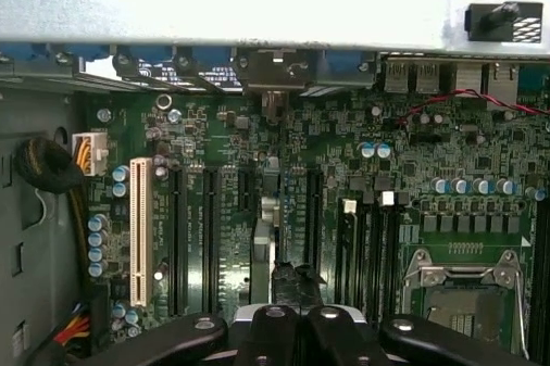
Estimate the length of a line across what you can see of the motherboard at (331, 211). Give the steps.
Physical size: about 27.5 cm
Edge pixels: (91, 205), (538, 218)
Apparent size = sqrt((538 - 91)^2 + (218 - 205)^2) = 447 px
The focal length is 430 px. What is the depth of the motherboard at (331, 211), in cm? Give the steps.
Depth = focal length * physical size / apparent size = 430 * 27.5 / 447 = 26.5 cm
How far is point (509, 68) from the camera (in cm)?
22.7
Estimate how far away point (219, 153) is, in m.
0.26
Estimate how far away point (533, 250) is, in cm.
26.5
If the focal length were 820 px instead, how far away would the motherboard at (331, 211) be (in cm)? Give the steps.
Depth = focal length * physical size / apparent size = 820 * 27.5 / 447 = 50.4 cm
